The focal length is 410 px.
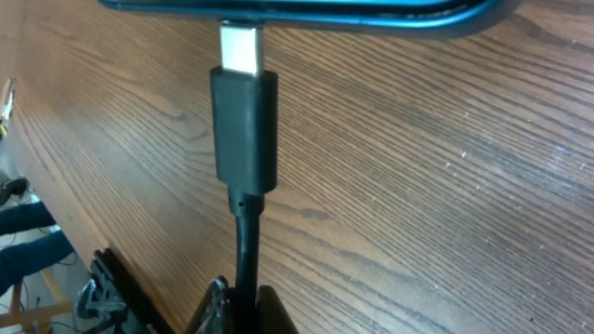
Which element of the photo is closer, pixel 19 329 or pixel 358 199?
pixel 358 199

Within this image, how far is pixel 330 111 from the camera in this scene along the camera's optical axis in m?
0.292

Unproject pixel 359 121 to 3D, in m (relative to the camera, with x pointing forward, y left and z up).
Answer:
(0.279, -0.041, 0.031)

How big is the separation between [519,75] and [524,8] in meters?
0.035

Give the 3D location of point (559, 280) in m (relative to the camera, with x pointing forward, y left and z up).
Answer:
(0.218, -0.130, -0.057)

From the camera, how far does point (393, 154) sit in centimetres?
26.7

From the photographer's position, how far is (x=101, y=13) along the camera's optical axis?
1.560ft

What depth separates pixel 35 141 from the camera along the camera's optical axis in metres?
0.604

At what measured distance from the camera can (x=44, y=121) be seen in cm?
58.3

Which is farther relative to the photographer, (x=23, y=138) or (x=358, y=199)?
(x=23, y=138)

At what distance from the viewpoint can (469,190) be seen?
0.241 metres

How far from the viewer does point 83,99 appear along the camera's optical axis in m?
0.508

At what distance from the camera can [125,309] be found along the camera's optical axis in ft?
1.345

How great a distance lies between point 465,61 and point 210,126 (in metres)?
0.215

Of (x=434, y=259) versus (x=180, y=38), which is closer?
(x=434, y=259)

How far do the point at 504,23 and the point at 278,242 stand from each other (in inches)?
8.20

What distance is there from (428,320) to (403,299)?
0.018 metres
